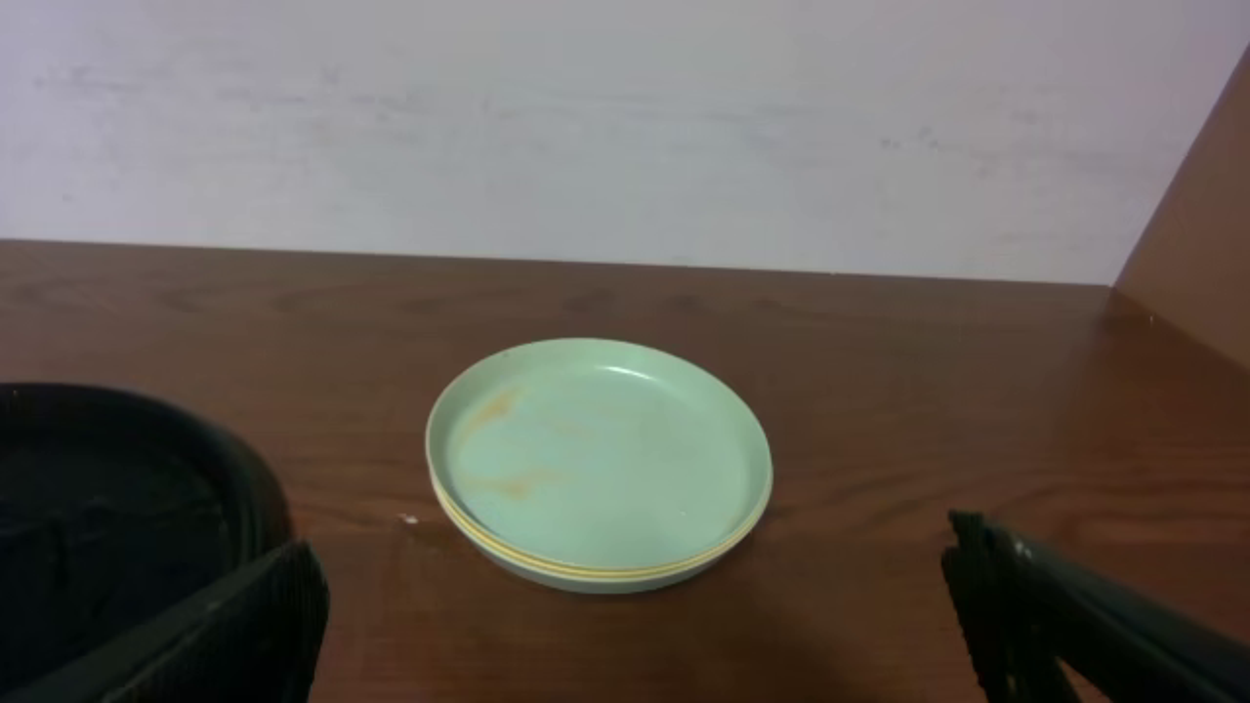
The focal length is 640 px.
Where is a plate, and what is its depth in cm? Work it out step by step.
Position in the image: (596, 448)
Edge pixels: (430, 465), (770, 465)
Span in pixels = 770 - 430 = 340 px
True span ~ 17.8 cm
Distance = focal length * true span / span in pixels = 640 * 17.8 / 340 = 33.5 cm
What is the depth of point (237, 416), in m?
0.377
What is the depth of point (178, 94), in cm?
51.3
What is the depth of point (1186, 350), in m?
0.522
